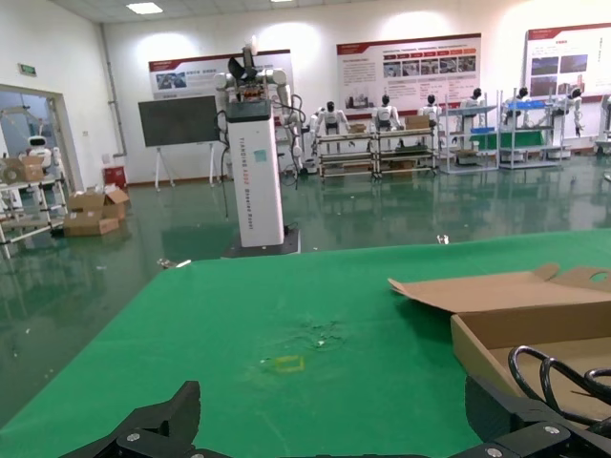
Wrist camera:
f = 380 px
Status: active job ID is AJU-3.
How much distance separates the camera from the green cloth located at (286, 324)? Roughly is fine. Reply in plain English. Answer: It's roughly 0.6 m from the lens.
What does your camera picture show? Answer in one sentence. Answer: It shows a green-covered table with an open cardboard box on it, in a large room where several robots stand in the background.
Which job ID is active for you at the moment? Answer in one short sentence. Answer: The active job ID is AJU-3.
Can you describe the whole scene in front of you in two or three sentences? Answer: In front of me is a green surface with an open cardboard box holding a black cable on the right, and dark gripper parts show at the bottom edge. Beyond it, a tall white robot stands on a shiny green floor near a dark screen on a stand. Along the back wall are more robots, shelving racks and large posters.
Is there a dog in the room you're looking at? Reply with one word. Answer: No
